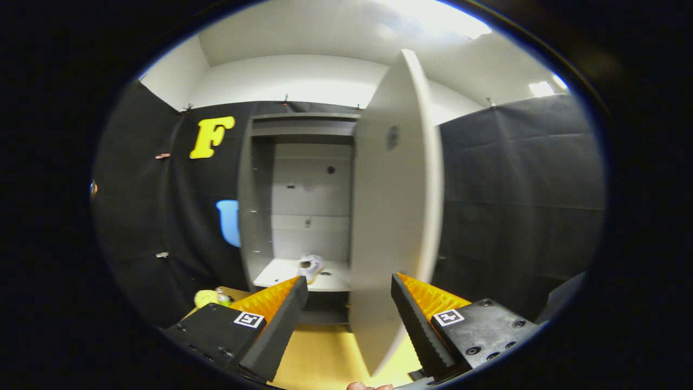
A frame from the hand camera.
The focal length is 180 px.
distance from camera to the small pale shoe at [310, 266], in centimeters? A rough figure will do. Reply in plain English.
The small pale shoe at [310, 266] sits about 64 cm away.
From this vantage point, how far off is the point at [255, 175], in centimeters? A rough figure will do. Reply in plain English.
Around 56 cm.
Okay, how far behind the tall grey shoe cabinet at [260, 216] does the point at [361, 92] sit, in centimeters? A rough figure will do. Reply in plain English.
Depth difference is 46 cm.
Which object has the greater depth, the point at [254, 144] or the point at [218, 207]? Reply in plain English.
Farther: the point at [218, 207]
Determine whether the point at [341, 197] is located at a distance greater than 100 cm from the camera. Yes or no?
No
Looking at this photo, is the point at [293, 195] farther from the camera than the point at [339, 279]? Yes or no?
Yes
